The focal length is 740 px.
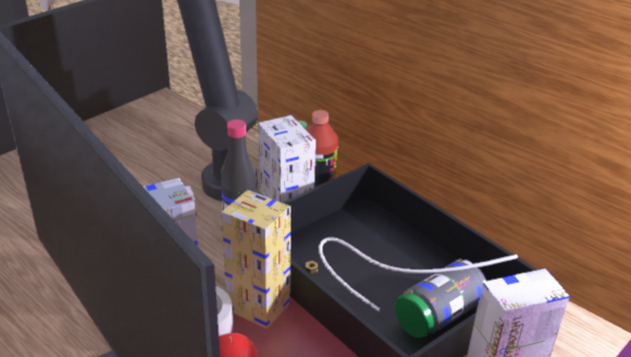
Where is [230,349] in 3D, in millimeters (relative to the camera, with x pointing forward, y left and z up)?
(1031, 119, -239)

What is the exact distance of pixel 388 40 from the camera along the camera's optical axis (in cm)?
170.4

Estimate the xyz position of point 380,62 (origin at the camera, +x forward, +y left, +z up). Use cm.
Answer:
(174.8, -15.0, 26.9)

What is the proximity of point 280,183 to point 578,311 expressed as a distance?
0.549 meters

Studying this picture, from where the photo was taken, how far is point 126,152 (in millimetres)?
1571

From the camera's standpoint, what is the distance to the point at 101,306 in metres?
0.918

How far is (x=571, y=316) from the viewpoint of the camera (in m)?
1.207

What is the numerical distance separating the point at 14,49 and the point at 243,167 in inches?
18.03

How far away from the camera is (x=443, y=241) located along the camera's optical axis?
4.357 feet

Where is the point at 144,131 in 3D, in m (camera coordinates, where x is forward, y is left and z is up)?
(1.647, 0.380, 0.105)

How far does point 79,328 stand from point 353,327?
427 mm

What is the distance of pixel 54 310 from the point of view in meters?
1.179

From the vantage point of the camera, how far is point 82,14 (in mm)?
1563

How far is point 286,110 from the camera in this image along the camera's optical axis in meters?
2.053

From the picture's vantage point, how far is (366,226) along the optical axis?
1.380 metres

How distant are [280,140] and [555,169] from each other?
0.593 meters
